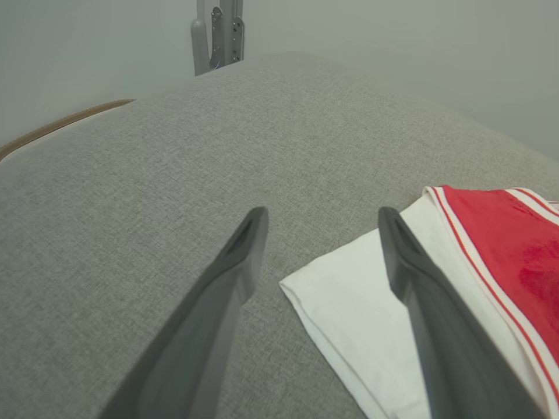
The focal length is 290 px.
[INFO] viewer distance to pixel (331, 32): 65.8 centimetres
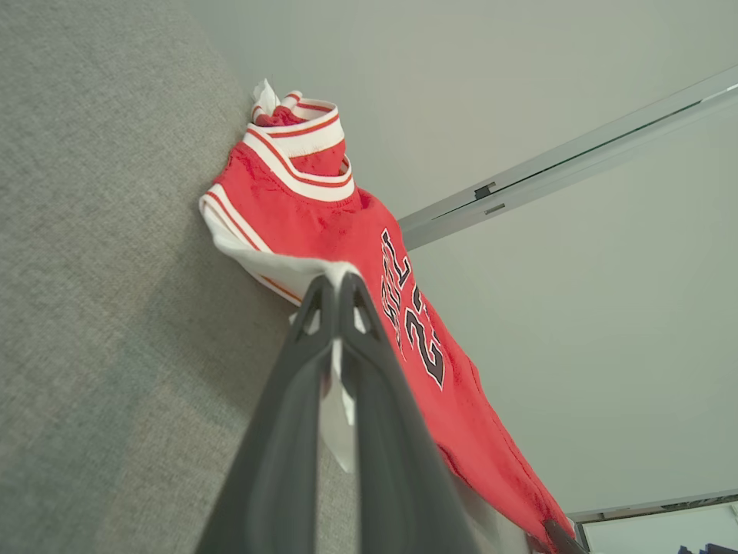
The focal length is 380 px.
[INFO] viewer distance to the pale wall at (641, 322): 80.4 centimetres
